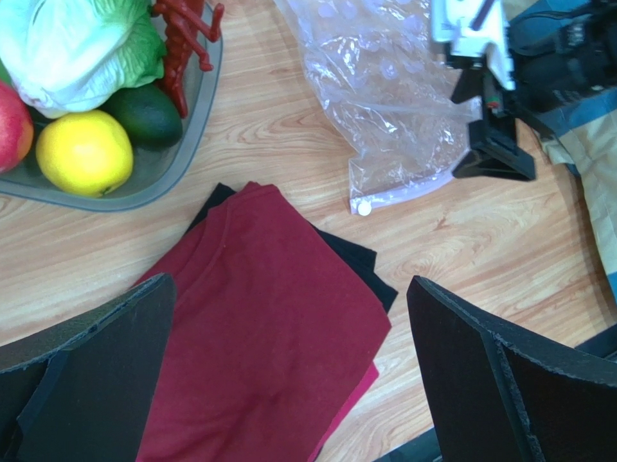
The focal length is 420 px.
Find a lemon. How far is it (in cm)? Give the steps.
Pixel: (83, 143)
Opposite edges: (44, 175), (127, 134)
Apparent span = √((127 − 44)² + (175 − 134)²) = 93 px
Physical span ≈ 7.8 cm
Distance = focal length × physical span ÷ apparent span = 420 × 7.8 ÷ 93 = 35.2 cm
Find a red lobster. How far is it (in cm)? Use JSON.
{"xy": [180, 33], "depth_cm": 39.1}
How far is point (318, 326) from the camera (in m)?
0.406
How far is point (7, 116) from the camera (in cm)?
29.4
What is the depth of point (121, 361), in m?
0.104
